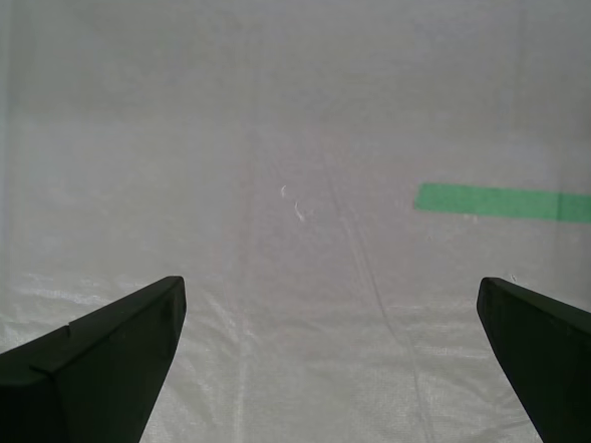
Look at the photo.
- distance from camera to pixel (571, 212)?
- That's 262 mm.
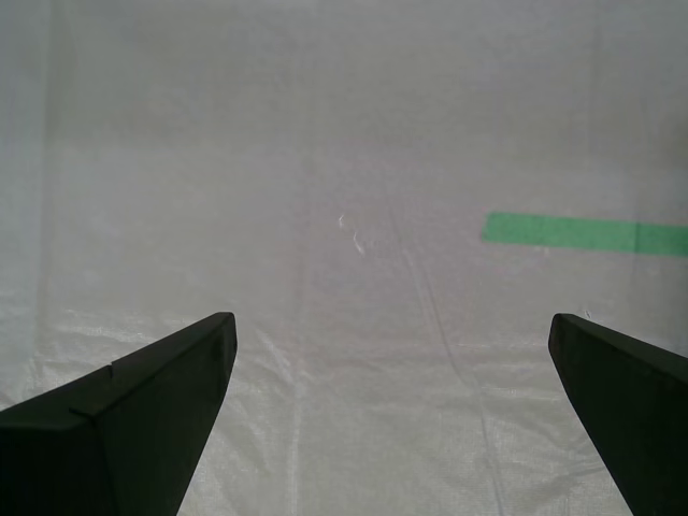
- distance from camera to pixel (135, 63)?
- That's 278 mm.
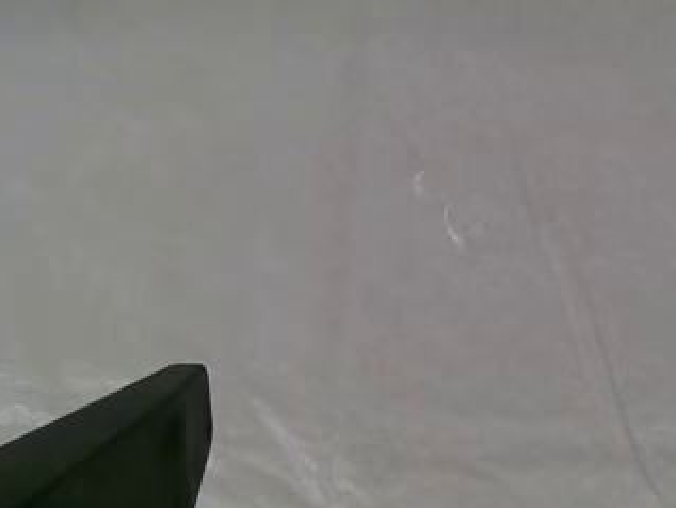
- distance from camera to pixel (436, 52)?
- That's 268 mm.
